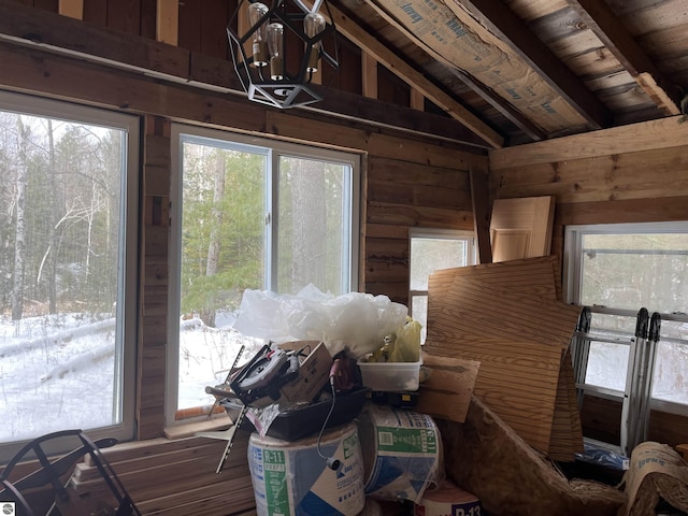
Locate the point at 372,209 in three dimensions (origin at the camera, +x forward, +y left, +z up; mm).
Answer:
(3148, -179, 307)

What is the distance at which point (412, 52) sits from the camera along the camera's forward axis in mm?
3072

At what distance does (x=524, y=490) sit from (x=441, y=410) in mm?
489

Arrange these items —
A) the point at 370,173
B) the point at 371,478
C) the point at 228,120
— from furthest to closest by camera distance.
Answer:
1. the point at 370,173
2. the point at 228,120
3. the point at 371,478

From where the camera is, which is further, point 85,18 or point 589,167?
point 589,167

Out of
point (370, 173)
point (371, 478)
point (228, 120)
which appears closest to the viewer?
point (371, 478)

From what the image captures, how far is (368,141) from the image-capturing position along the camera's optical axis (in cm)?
313

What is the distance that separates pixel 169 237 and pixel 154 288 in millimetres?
256

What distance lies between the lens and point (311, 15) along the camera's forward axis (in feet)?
4.71

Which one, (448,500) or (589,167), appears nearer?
(448,500)

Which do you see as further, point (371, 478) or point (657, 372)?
point (657, 372)

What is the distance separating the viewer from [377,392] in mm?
2285

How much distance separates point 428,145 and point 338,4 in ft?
3.60

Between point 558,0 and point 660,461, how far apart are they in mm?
2126

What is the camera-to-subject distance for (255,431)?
2.09 metres

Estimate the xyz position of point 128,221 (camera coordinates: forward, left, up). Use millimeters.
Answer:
(2320, 998, 167)

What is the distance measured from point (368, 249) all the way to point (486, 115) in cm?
136

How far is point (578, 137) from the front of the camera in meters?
3.25

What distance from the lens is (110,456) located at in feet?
7.05

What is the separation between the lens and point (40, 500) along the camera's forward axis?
1.83m

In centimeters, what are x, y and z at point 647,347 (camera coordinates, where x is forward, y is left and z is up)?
(282, -171, -51)

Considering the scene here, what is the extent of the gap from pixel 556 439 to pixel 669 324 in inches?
36.3

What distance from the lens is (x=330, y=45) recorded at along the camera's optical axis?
2959mm
